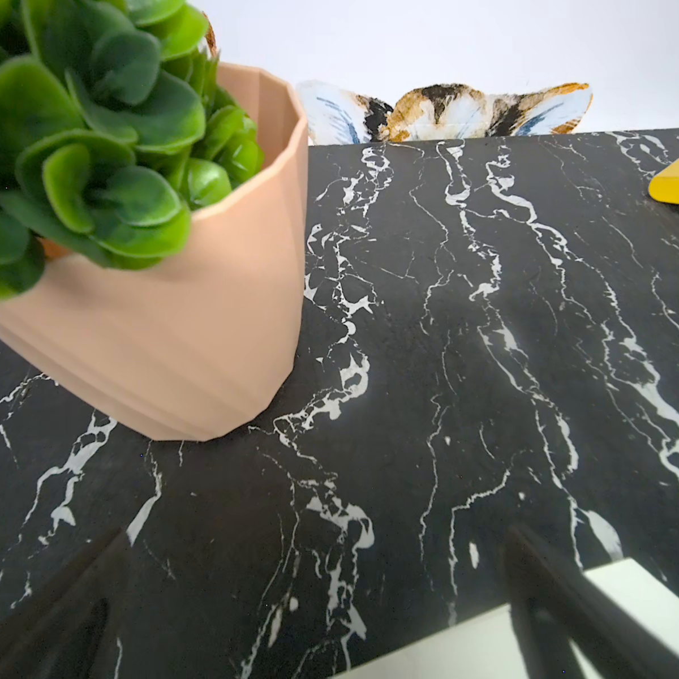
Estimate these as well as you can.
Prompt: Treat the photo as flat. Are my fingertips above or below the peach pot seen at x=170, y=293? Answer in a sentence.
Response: In the photo, the fingertips are below the peach pot seen at x=170, y=293.

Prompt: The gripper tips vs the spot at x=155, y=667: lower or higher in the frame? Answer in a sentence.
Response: In the frame, the gripper tips appear higher than the spot at x=155, y=667.

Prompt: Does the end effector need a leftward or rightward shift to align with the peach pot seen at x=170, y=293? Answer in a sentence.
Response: For alignment with the peach pot seen at x=170, y=293, the direction of travel is left.

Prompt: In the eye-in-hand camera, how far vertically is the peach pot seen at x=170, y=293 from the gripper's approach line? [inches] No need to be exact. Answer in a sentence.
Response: In the gripper frame, the vertical correction needed to align with the peach pot seen at x=170, y=293 is 2 inches up.

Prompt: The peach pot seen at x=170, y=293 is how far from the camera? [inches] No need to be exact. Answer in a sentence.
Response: Measured from the camera, the peach pot seen at x=170, y=293 is 4 inches away.

